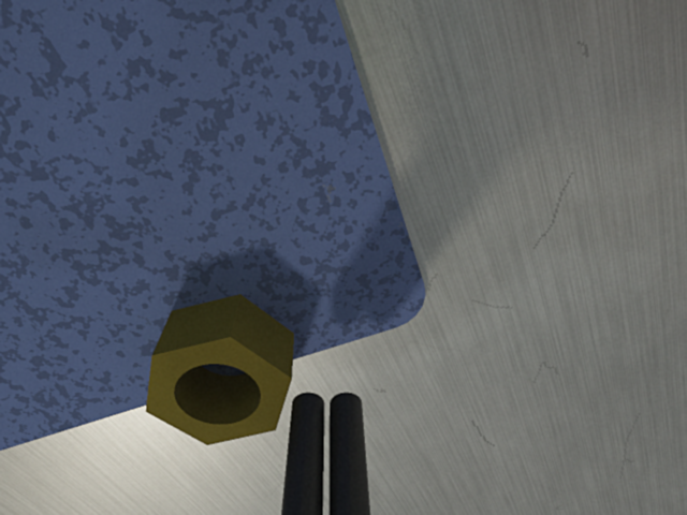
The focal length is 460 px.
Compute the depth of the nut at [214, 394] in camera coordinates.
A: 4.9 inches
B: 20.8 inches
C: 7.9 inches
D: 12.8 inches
A: 4.9 inches
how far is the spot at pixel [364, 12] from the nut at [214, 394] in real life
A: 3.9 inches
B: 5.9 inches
A: 3.9 inches
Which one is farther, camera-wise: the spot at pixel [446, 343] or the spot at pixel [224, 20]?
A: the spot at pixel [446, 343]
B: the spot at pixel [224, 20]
A: the spot at pixel [446, 343]
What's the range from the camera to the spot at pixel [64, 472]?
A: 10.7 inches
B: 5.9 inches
B: 5.9 inches
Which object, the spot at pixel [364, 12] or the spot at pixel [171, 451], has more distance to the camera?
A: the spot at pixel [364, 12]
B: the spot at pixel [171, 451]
B: the spot at pixel [171, 451]
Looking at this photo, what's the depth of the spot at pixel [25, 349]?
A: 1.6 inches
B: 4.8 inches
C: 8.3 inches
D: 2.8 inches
B: 4.8 inches
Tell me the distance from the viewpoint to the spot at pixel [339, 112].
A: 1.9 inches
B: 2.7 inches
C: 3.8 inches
C: 3.8 inches
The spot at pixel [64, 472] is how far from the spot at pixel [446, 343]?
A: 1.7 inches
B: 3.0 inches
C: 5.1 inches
C: 5.1 inches
